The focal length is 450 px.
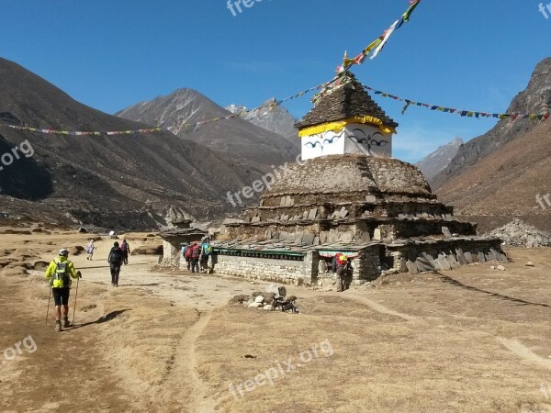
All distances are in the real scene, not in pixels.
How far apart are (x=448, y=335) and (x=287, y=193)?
47.1 feet

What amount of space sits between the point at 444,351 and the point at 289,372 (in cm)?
276

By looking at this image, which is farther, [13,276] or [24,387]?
[13,276]

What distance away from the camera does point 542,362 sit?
680cm

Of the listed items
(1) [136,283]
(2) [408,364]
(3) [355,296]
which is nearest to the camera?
(2) [408,364]

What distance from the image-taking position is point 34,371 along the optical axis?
768 cm

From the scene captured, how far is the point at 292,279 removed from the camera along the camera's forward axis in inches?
687

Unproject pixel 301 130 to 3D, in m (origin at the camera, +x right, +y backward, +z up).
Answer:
(1.44, -24.30, 4.11)

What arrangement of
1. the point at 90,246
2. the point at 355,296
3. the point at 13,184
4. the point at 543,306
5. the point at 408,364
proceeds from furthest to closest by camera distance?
the point at 13,184
the point at 90,246
the point at 355,296
the point at 543,306
the point at 408,364

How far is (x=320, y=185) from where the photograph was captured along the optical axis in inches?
848

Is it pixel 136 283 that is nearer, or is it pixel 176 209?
pixel 136 283

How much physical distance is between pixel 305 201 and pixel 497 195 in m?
53.6

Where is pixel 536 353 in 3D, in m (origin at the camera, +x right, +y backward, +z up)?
(4.41, -7.35, -2.49)

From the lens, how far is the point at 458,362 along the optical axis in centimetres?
688

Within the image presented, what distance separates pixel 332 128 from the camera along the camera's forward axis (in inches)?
895

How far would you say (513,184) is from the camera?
214ft

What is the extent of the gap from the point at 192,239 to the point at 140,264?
15.0 feet

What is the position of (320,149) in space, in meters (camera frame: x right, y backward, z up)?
(2.39, -23.37, 3.00)

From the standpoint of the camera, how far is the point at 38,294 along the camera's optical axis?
48.4 ft

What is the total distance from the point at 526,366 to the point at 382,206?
43.1 ft

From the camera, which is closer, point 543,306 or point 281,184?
point 543,306

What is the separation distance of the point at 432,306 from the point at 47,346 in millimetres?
9255

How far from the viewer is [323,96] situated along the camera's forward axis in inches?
947
